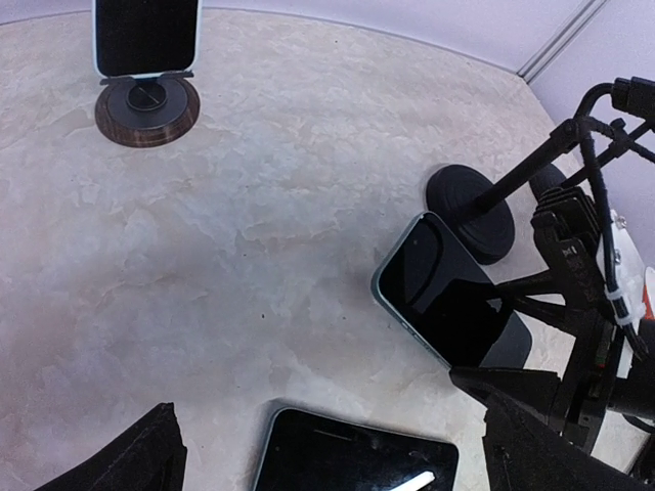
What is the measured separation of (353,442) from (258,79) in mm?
331

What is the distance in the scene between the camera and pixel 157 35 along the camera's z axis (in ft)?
0.635

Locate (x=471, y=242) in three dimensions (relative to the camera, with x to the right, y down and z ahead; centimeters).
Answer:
(13.4, -0.3, 32.1)

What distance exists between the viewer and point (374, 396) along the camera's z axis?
237 millimetres

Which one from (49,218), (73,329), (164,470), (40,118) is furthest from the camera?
(40,118)

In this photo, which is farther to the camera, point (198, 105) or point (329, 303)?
point (198, 105)

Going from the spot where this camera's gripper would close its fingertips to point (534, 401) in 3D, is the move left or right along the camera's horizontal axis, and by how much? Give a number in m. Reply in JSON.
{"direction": "right", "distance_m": 0.099}

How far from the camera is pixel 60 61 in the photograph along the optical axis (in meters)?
0.256

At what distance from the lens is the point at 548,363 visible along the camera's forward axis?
0.313 m

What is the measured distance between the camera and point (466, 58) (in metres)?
0.556

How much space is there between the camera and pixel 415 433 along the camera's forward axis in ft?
0.769

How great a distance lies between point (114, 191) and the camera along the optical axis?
0.754 feet

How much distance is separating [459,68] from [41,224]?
1.960ft

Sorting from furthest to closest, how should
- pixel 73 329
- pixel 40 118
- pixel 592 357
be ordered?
1. pixel 40 118
2. pixel 73 329
3. pixel 592 357

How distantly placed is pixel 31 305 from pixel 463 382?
0.910ft

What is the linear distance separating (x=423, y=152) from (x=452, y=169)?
0.038 m

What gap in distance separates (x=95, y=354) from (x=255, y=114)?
0.782ft

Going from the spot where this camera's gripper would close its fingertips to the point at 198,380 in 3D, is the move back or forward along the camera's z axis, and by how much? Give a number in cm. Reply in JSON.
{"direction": "forward", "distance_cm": 10.6}

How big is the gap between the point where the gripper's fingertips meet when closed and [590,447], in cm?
13.7

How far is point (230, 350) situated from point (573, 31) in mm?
854

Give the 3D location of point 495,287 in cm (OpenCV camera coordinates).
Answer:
(12.1, 3.0, 24.2)

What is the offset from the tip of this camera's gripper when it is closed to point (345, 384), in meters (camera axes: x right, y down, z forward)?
(0.010, 0.043, 0.139)

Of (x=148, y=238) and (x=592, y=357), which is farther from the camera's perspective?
(x=148, y=238)

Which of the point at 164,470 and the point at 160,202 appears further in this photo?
the point at 160,202

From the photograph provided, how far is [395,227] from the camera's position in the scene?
0.311 metres

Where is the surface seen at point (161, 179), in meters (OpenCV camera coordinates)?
(-0.125, -0.050, 0.249)

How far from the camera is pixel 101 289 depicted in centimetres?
20.0
